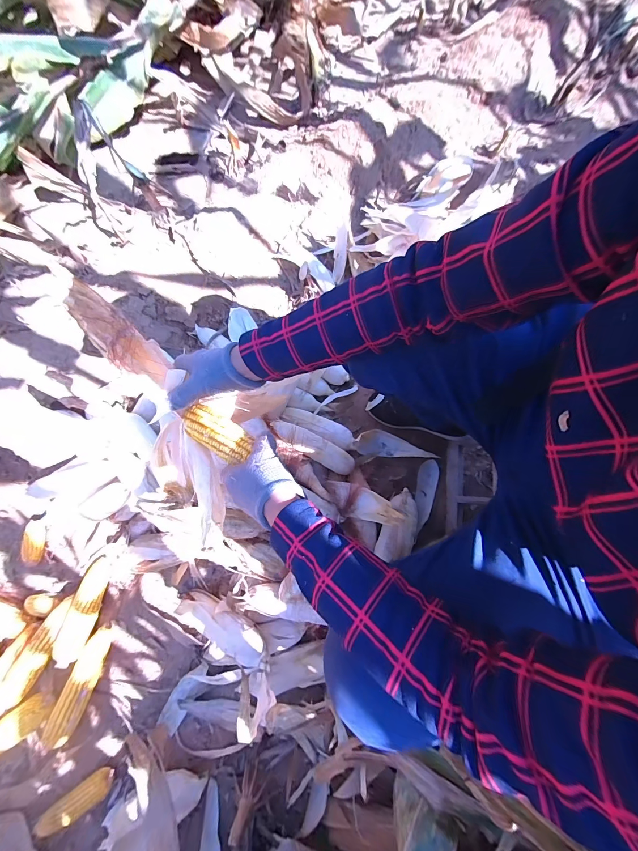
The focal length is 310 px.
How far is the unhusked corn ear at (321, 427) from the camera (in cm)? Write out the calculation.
Opposite edges: (284, 409), (353, 442)
Actual size ≈ 17.5 cm
Size in pixels = √((353 - 284)² + (442 - 409)²) = 76 px
Distance from the camera = focal length × actual size / size in pixels = 310 × 17.5 / 76 = 71.4 cm
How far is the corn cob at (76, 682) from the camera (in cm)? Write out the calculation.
Opposite edges: (109, 627), (48, 751)
Actual size ≈ 26.5 cm
Size in pixels = √((109 - 48)² + (751 - 627)²) = 138 px
Distance from the camera = focal length × actual size / size in pixels = 310 × 26.5 / 138 = 59.5 cm
